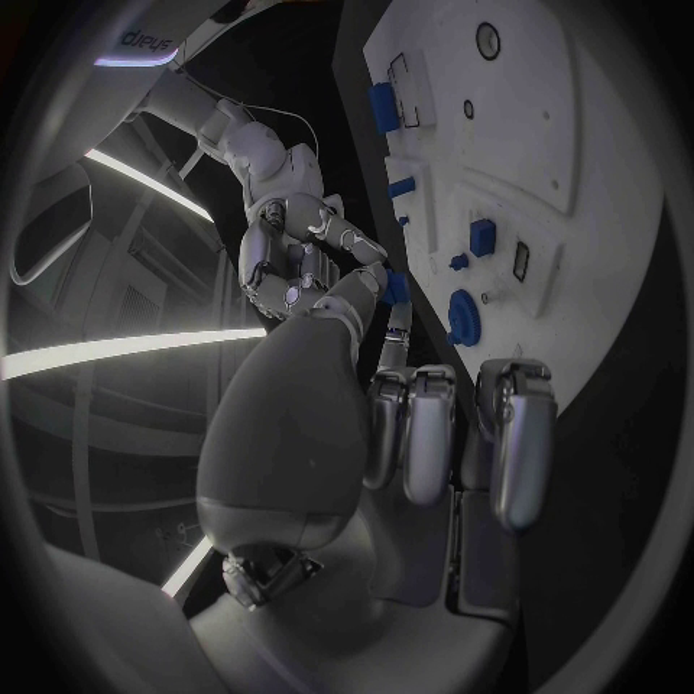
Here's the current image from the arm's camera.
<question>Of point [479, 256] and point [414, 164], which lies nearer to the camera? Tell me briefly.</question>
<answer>Going with point [479, 256].</answer>
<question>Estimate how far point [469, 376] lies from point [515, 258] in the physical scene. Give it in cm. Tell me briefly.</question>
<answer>Close to 20.8 cm.</answer>
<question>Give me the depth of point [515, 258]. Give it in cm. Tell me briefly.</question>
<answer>Maybe 10.7 cm.</answer>
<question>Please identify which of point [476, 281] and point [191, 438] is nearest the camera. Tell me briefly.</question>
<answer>Point [476, 281], it seems.</answer>
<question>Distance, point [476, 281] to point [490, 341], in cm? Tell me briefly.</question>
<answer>I get 5.7 cm.</answer>
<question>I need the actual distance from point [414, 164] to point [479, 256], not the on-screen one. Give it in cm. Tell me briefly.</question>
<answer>Roughly 14.9 cm.</answer>
